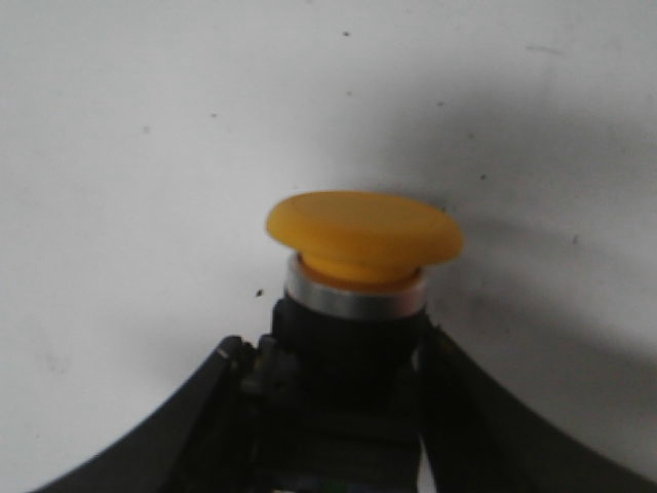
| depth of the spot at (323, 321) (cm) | 9.2 |
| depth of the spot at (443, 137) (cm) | 14.0 |
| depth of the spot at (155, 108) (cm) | 15.3 |
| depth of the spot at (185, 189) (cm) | 15.5 |
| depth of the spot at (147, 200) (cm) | 15.8 |
